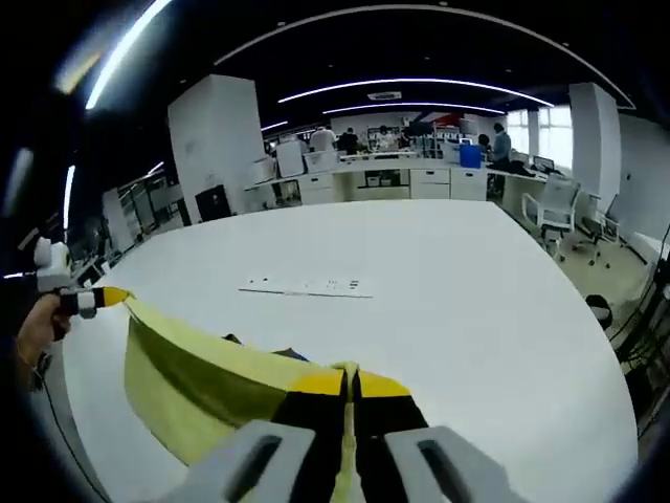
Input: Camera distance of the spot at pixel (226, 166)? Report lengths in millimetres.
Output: Around 2336 millimetres.
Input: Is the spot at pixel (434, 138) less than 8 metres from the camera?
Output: Yes.
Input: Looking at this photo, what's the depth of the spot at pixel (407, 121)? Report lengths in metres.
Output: Around 4.838 metres.
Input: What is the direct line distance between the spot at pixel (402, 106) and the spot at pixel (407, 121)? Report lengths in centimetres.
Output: Around 46.2 centimetres.
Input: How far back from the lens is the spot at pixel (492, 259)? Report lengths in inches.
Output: Around 16.2 inches.
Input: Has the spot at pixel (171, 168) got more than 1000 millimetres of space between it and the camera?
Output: Yes.
